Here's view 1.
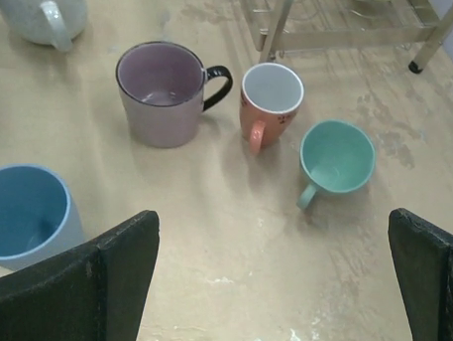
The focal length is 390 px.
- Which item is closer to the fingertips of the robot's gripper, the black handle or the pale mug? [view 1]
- the black handle
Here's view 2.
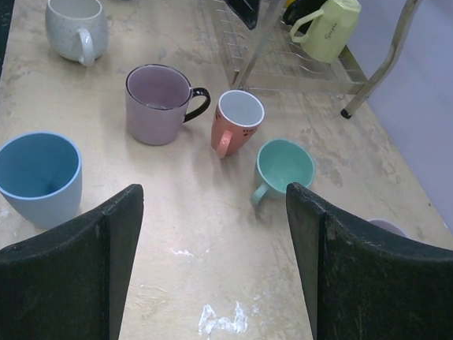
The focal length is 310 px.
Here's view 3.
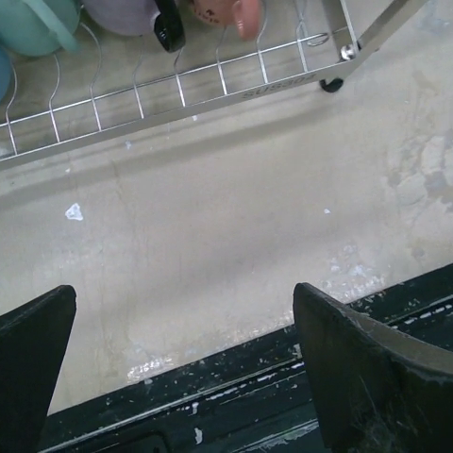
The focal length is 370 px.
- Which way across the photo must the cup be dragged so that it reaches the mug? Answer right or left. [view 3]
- left
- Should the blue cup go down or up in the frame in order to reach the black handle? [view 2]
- up
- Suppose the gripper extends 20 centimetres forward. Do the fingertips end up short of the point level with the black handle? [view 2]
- yes
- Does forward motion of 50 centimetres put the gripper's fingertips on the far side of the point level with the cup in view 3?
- yes
